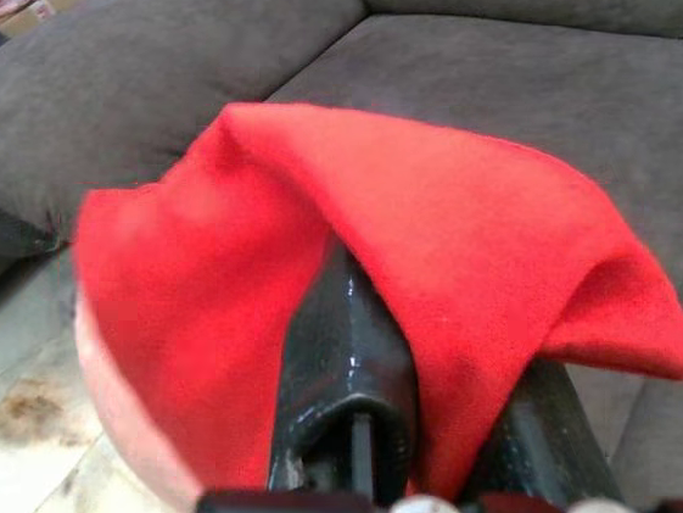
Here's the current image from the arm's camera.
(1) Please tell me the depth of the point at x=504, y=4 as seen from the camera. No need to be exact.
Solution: 62 centimetres.
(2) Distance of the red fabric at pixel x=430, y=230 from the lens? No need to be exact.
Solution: 6 centimetres.
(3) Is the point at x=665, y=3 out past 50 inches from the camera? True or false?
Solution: False.
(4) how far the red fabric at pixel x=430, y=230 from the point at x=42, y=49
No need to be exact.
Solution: 64 centimetres.
